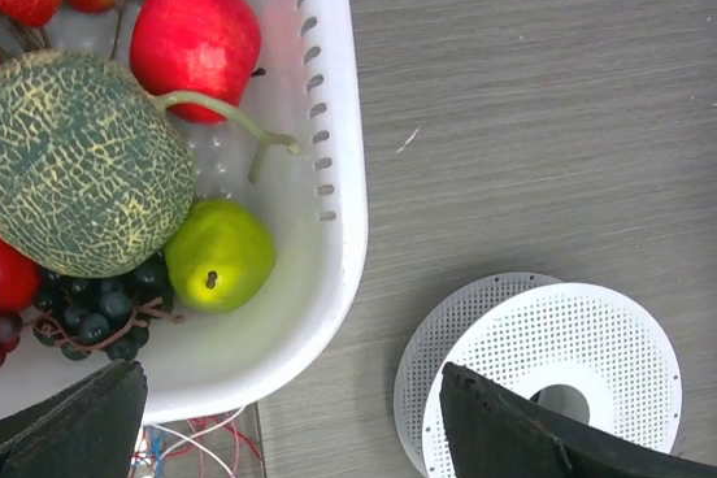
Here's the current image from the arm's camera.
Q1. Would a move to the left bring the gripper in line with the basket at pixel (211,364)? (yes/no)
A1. yes

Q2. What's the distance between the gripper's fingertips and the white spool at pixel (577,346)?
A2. 280mm

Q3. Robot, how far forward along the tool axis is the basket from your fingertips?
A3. 69mm

